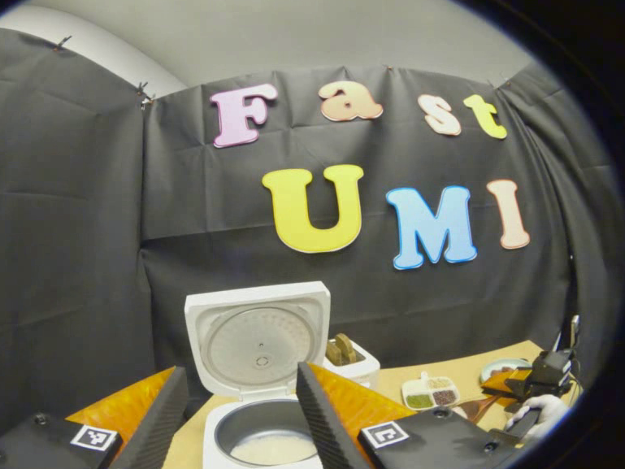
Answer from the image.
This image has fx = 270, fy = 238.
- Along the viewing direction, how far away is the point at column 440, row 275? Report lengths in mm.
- About 941 millimetres from the camera.
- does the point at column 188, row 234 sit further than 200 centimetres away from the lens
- No
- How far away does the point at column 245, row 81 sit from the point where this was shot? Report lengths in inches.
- Somewhere near 42.4 inches.
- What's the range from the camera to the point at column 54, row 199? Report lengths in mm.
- About 508 millimetres from the camera.
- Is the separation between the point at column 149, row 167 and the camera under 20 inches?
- No
